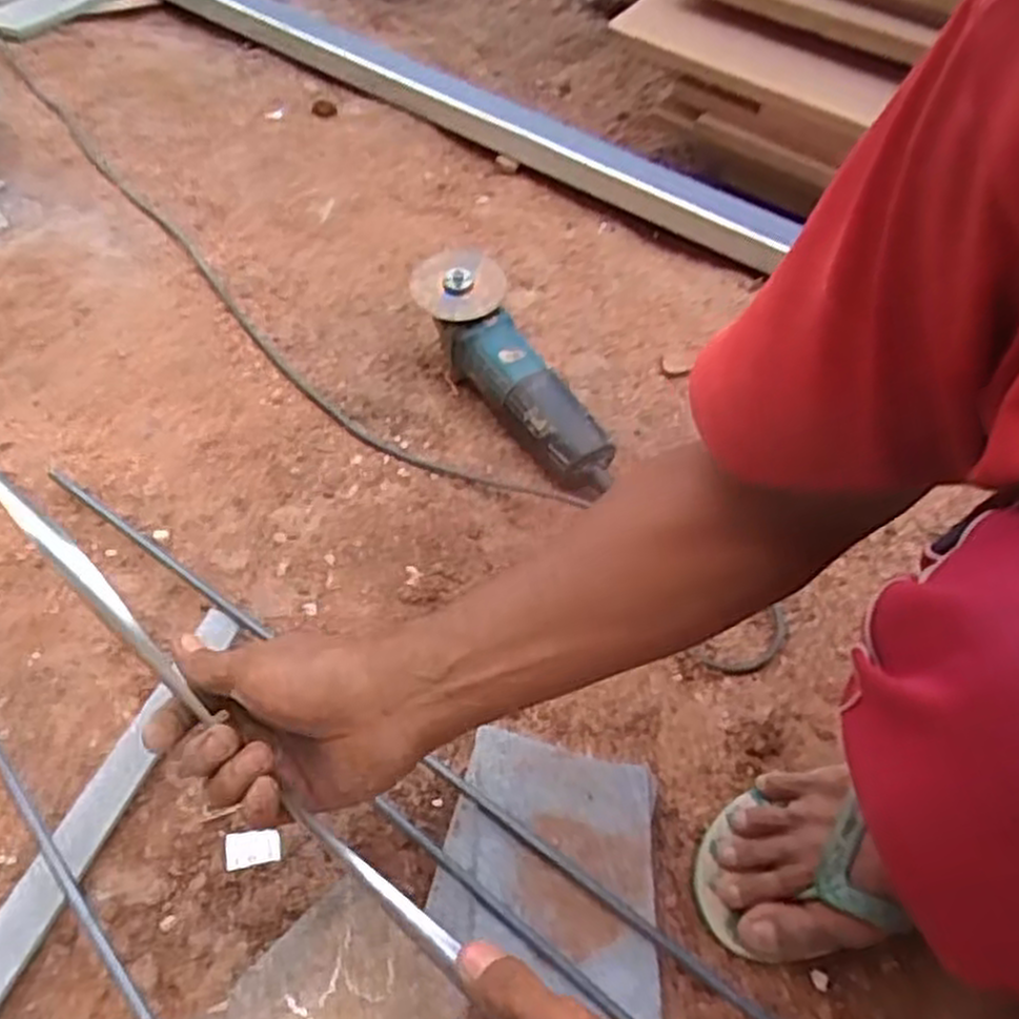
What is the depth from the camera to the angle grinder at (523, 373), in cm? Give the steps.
Edge pixels: (439, 252), (595, 494)
Real span parallel to the image plane ~ 27.2 cm
Span in the image = sqrt((595 - 439)**2 + (494 - 252)**2) = 288 px
Focal length ~ 840 px
Depth = focal length * real span / span in the image = 840 * 27.2 / 288 = 79.3 cm
